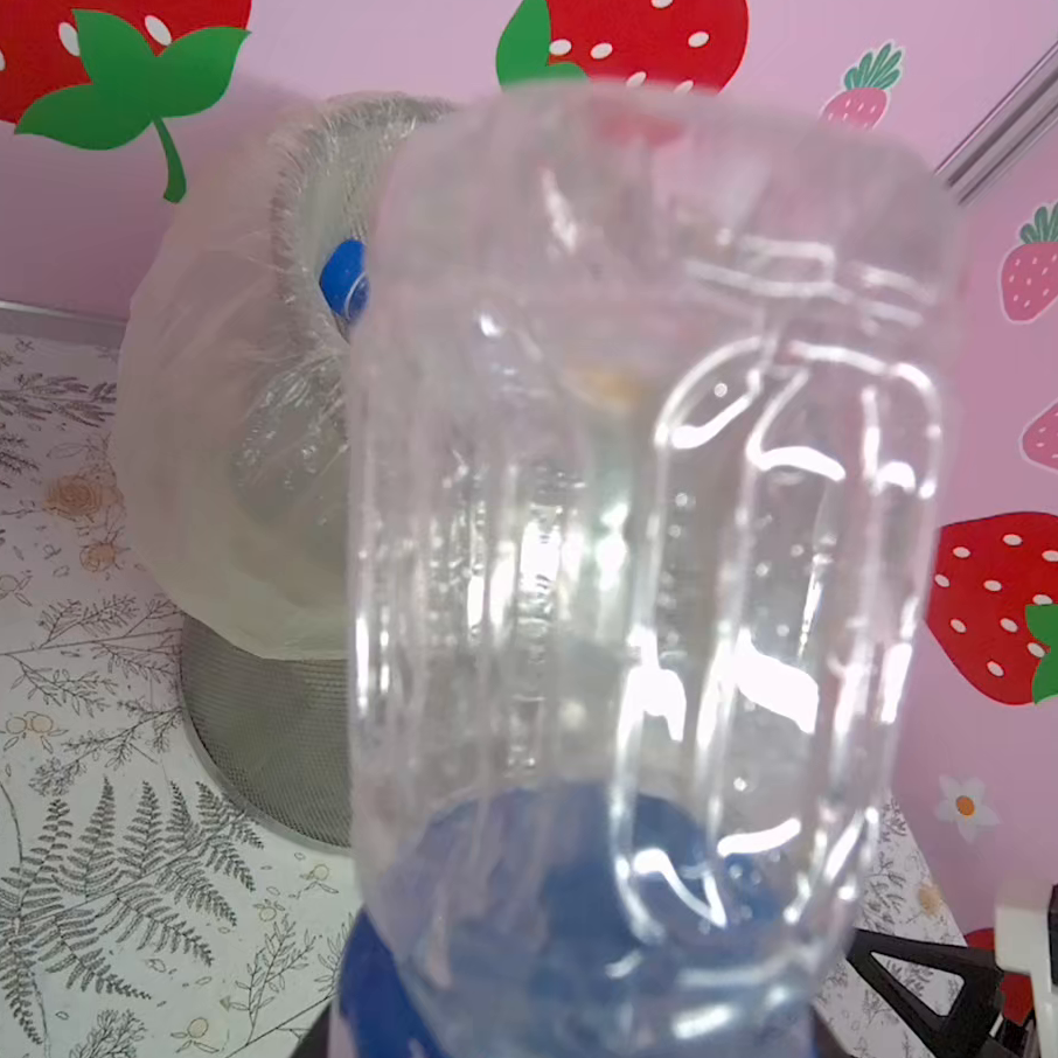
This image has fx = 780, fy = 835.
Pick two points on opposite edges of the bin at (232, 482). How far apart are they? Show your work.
Actual span: about 30.1 cm
Edges: (209, 771), (307, 100)
Span in pixels = sqrt((307 - 209)^2 + (771 - 100)^2) = 678 px
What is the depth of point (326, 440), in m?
0.217
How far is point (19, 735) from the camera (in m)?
0.389
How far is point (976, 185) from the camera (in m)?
0.743
